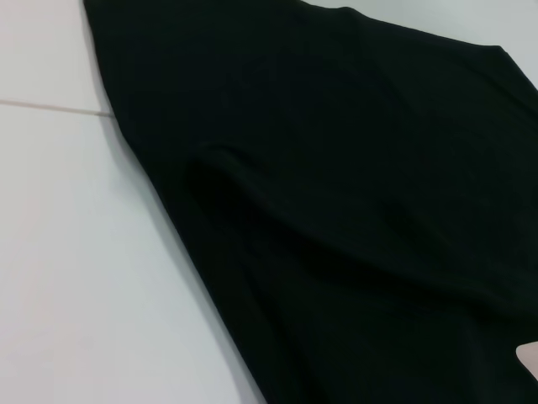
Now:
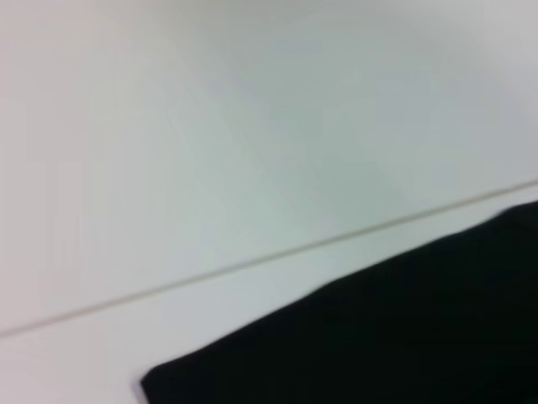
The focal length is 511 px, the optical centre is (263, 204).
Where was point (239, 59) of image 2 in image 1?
out of view
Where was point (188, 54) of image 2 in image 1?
out of view
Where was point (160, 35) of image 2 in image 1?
out of view
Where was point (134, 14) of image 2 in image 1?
out of view
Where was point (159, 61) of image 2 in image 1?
out of view
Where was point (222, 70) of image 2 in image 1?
out of view
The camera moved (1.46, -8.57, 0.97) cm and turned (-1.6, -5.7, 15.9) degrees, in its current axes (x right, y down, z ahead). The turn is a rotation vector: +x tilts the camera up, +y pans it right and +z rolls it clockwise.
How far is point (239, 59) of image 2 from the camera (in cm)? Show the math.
Match in image 1: out of view, so can't triangulate
Depth ≈ 48.6 cm
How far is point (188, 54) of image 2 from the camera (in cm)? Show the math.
Match in image 1: out of view, so can't triangulate
Depth ≈ 48.2 cm
